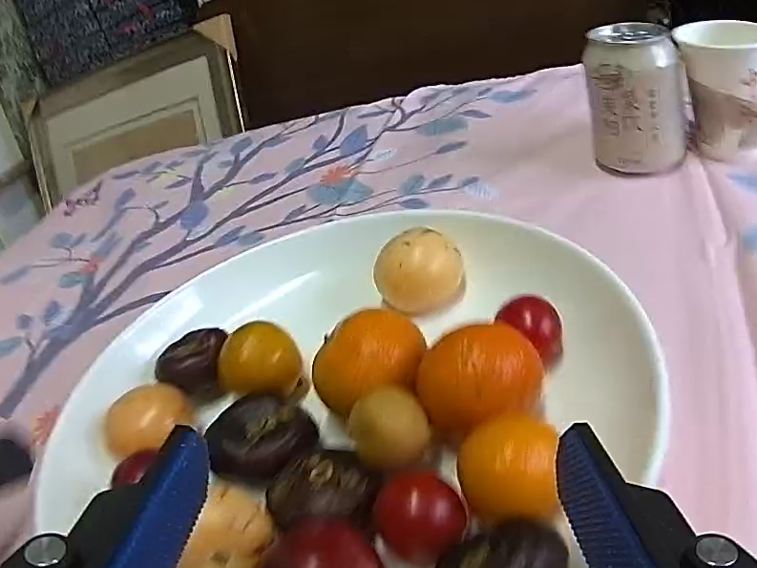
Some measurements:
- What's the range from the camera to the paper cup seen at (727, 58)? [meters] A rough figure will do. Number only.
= 0.29
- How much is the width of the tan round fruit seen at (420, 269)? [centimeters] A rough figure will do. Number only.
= 4
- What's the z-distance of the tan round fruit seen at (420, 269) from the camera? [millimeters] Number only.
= 275
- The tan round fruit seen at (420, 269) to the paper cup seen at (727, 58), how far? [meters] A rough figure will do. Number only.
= 0.23
